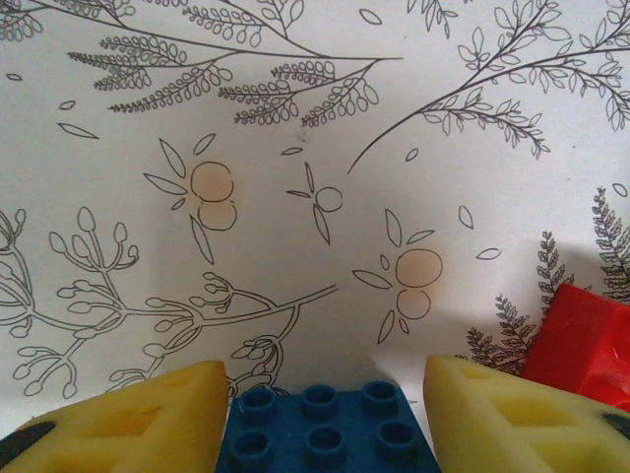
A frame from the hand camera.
- The spot at pixel (x=192, y=424) and the spot at pixel (x=54, y=271): distance? Report lengths in cm.
= 5.7
- The spot at pixel (x=271, y=27) is how far from the camera? Report lengths in cm.
= 8.9
- Let me know the depth of the spot at pixel (x=192, y=424). Report lengths in cm.
= 7.1
- distance camera the spot at pixel (x=394, y=117)
Report lengths in cm.
= 9.5
- Estimate, in the real 3D scene, the distance from the spot at pixel (x=278, y=430) to the spot at pixel (x=271, y=27). Report lengths in cm.
= 9.5
- does the camera sit more than 20 centimeters from the spot at pixel (x=54, y=271)
= No.
